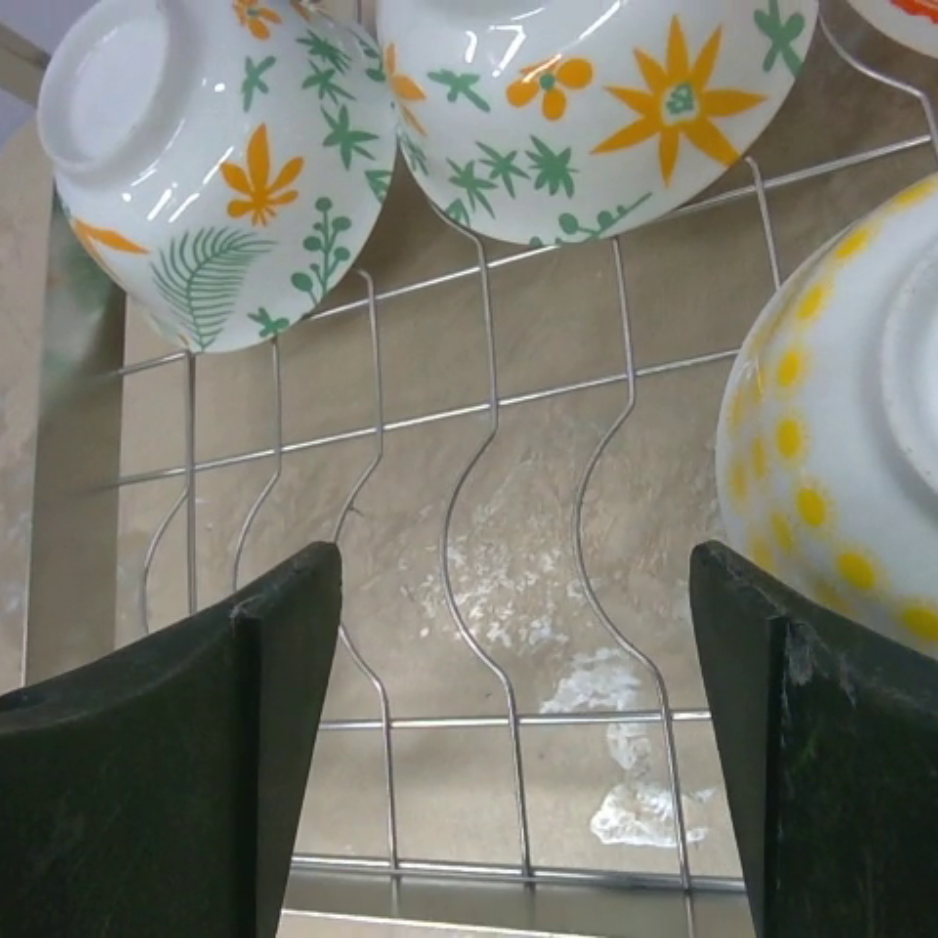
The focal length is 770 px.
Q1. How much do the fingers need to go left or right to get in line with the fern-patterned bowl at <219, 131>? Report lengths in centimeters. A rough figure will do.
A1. Left: 8cm.

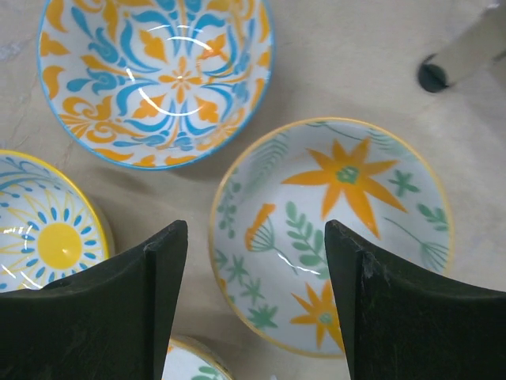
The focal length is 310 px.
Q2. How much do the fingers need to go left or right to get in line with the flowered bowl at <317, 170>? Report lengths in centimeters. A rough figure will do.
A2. Right: 4cm.

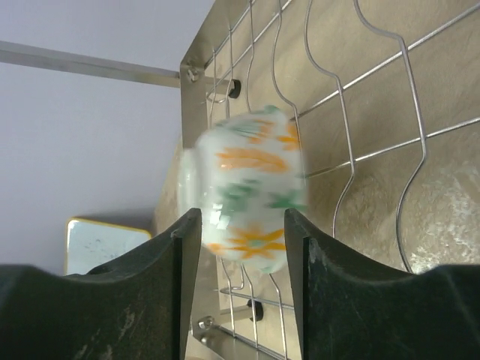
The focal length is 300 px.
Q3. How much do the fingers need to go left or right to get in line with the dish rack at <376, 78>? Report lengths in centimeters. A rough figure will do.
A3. Right: 9cm.

